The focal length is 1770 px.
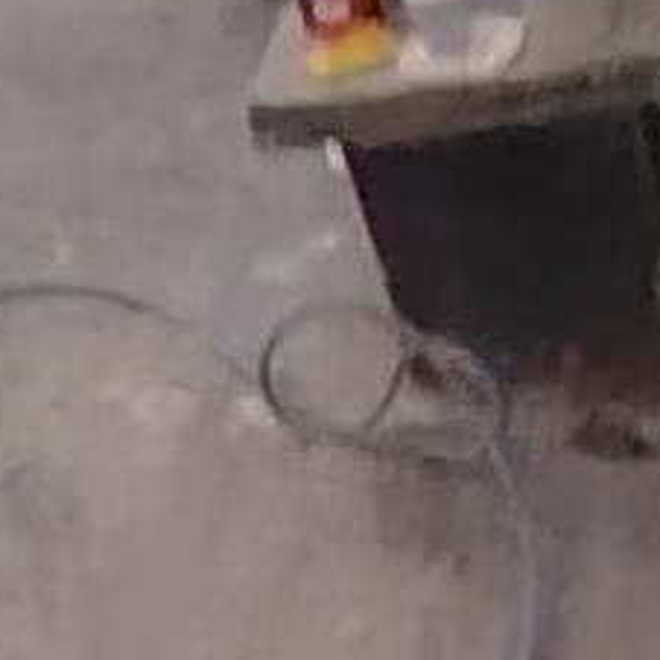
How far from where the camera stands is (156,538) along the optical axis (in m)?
2.271

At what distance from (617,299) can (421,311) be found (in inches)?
9.46

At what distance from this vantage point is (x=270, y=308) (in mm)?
2600

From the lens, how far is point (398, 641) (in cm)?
195.3

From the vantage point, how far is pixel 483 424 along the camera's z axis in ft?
7.422

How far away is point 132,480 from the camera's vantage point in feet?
7.642

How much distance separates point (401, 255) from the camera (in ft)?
6.925

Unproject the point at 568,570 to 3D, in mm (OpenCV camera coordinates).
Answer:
(280, 283, 2056)

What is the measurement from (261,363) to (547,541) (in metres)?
0.517

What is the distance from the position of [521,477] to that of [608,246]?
11.57 inches

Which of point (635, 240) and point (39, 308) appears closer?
point (635, 240)

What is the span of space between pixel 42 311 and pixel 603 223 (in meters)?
0.943

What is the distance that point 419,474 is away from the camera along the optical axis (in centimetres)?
225.7

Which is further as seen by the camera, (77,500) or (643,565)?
(77,500)

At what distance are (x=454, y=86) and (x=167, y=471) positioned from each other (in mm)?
668

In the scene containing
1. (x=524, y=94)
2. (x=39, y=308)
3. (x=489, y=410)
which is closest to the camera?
(x=524, y=94)

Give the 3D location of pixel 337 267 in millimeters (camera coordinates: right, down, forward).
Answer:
(11, -86, 2470)

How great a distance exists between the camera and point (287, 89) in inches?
79.78

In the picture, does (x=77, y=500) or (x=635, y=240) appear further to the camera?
(x=77, y=500)

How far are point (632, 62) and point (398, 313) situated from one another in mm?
461

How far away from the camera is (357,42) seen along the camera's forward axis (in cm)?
206.9

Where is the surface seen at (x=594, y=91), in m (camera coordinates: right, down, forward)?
(0.287, -0.258, 1.932)

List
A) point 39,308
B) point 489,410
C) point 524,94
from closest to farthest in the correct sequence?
1. point 524,94
2. point 489,410
3. point 39,308
